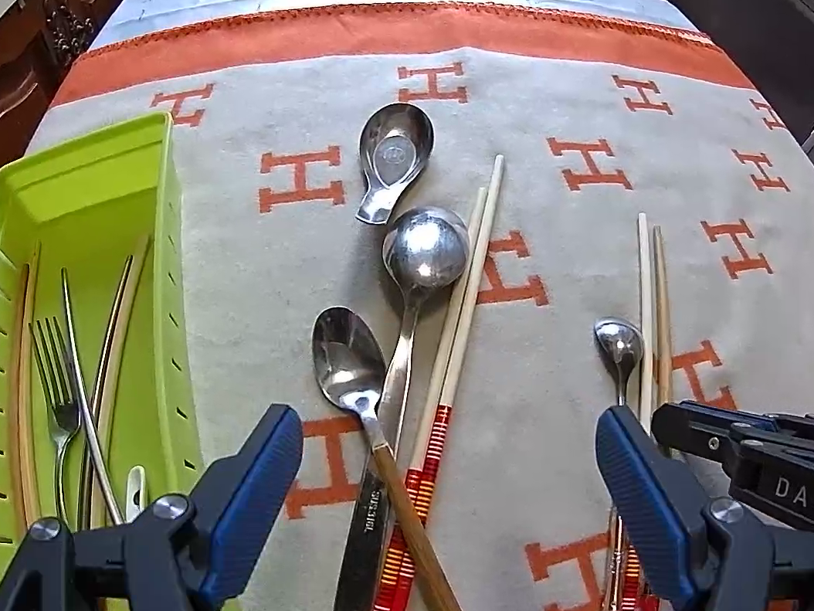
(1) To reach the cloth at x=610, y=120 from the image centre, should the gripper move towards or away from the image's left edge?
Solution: away from
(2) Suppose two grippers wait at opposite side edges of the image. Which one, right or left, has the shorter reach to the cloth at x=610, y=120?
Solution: right
